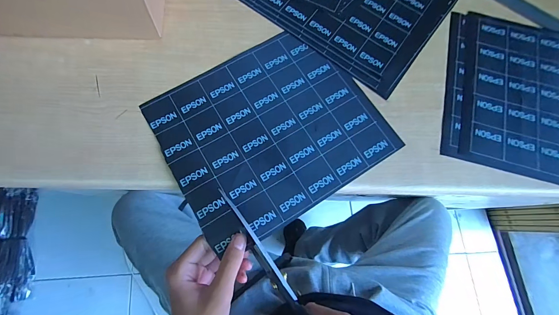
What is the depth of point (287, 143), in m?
0.326
